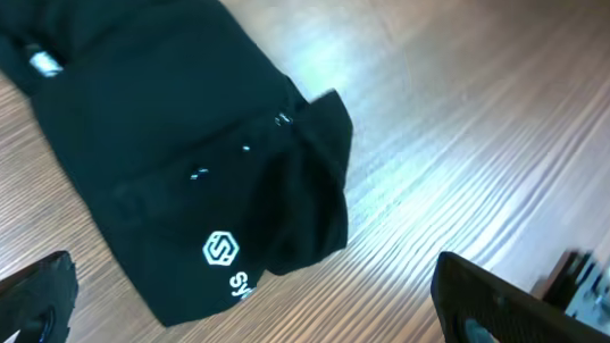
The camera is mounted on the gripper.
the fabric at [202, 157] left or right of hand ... Left
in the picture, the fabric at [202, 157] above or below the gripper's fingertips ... Above
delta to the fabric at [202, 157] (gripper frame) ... Left by 3.3 centimeters, down by 3.9 centimeters and forward by 13.1 centimeters
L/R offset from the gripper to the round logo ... Left by 2.3 centimeters
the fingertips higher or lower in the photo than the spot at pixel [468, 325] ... Higher
